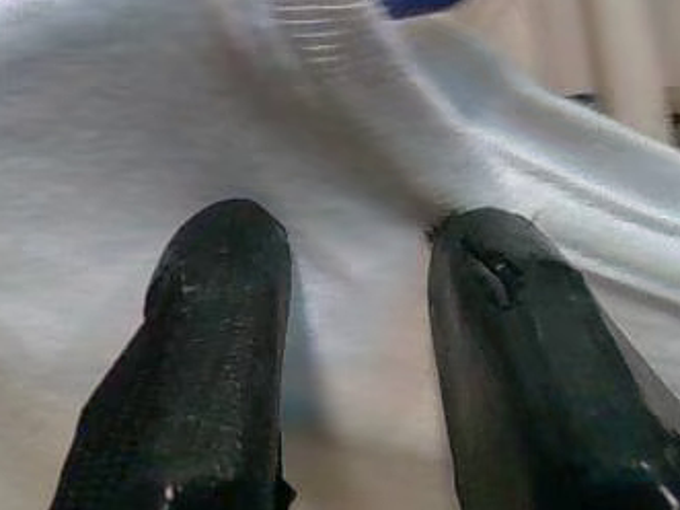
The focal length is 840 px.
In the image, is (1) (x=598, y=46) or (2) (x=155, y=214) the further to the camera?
(1) (x=598, y=46)

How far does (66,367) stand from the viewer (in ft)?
0.37

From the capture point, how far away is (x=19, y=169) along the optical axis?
0.10m

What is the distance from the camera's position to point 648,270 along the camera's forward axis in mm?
113

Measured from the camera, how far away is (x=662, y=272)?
11.3 centimetres

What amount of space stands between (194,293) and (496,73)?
52 millimetres

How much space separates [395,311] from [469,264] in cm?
2.2

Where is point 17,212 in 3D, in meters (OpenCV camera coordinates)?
(-0.041, -0.005, 0.104)

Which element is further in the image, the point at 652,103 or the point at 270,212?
the point at 652,103

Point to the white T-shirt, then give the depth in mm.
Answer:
(1,227), 105 mm

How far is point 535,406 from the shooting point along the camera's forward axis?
0.07 metres

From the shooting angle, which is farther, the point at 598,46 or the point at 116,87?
the point at 598,46

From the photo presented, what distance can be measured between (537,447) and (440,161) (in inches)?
1.63

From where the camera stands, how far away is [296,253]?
10.6cm

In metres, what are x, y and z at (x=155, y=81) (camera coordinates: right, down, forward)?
(-0.021, -0.019, 0.091)

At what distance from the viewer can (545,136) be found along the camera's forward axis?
0.11 metres

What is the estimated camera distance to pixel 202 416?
2.53 inches

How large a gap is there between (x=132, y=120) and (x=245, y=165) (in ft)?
0.05
